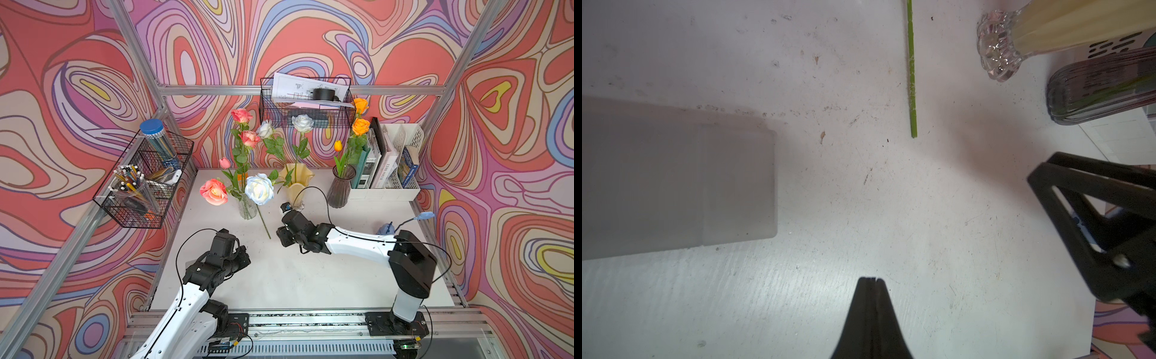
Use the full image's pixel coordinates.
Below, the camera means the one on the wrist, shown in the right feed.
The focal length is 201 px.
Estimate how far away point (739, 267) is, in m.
0.15
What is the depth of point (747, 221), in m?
0.13
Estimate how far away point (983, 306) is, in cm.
29.1
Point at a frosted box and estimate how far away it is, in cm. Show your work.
Location: (676, 183)
Endpoints: (679, 108), (679, 248)
Span in the image = 248 - 108 = 140 px
True span ~ 8.4 cm
Distance = focal length * true span / span in the image = 201 * 8.4 / 140 = 12.1 cm
